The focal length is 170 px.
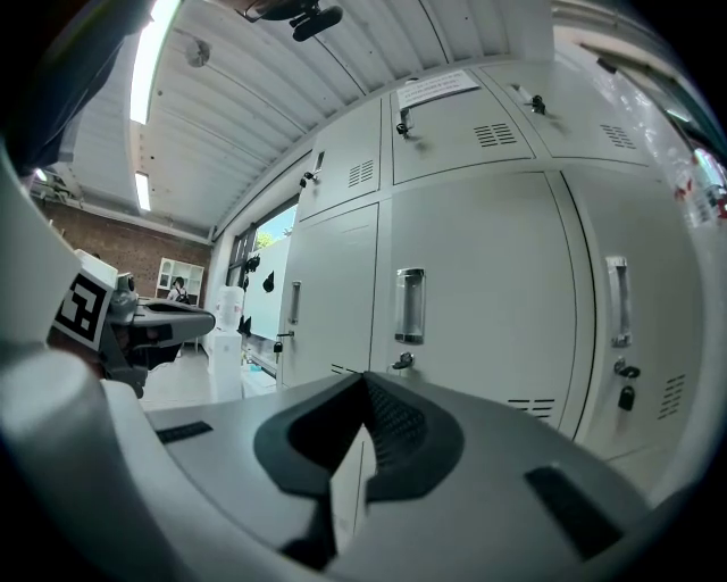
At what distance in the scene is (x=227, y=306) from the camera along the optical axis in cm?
143.9

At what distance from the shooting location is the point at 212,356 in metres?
1.270

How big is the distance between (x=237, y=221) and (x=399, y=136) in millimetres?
3378

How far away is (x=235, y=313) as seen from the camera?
4.895ft

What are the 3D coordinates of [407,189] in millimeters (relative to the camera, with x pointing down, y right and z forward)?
(-185, 81, 283)

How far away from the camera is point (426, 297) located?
0.784 ft

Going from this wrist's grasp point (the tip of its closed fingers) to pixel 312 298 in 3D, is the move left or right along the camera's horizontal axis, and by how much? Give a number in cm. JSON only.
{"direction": "left", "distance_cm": 10.4}

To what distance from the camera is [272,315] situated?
1.884m

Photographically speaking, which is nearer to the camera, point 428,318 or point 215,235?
point 428,318

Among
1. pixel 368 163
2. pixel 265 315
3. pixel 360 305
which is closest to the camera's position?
pixel 360 305

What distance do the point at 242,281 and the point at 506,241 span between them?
3.276 meters

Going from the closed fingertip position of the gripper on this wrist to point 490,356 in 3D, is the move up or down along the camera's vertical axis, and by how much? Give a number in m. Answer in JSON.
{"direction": "down", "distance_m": 0.030}

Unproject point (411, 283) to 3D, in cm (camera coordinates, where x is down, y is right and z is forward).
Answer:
(-1.0, 7.4, 25.4)

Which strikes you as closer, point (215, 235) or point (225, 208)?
point (225, 208)

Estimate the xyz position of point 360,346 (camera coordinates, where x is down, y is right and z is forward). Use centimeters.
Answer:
(9.6, -0.4, 28.6)

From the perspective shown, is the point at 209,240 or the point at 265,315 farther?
the point at 209,240

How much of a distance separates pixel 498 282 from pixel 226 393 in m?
2.189

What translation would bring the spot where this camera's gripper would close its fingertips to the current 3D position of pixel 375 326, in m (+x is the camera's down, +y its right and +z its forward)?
(0.007, 0.027, 0.170)

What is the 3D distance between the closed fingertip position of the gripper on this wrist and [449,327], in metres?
0.164

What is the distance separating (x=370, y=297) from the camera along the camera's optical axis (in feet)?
0.955

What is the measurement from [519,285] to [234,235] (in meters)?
4.407

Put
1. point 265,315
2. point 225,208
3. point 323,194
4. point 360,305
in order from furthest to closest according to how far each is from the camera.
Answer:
point 225,208
point 265,315
point 323,194
point 360,305

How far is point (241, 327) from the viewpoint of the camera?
230.6cm

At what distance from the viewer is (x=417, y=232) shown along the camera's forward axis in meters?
0.262

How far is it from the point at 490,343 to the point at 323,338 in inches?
11.35

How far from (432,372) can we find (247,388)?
2.104 m

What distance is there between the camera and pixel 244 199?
2.141 m
